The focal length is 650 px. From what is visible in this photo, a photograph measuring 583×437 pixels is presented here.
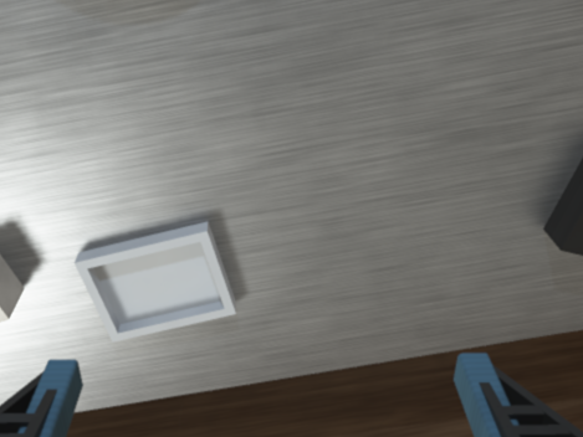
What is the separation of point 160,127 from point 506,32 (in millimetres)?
218

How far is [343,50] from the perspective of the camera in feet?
1.29

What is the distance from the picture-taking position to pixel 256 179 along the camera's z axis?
429 millimetres

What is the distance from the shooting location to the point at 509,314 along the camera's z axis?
0.50m

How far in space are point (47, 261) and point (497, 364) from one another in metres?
0.50

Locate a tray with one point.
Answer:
(157, 282)

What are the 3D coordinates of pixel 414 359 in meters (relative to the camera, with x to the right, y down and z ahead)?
(0.142, 0.164, 0.752)

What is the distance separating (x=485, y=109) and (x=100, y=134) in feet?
0.80

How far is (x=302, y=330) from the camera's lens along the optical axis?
49.3 centimetres

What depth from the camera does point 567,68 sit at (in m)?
0.41

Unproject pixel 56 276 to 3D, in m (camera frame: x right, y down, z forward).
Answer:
(-0.167, 0.041, 0.454)

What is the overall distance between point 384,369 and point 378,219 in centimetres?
34.5

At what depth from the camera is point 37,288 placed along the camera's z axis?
18.04 inches

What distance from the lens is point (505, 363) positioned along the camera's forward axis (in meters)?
0.72

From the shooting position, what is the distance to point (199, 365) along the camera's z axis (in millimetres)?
503
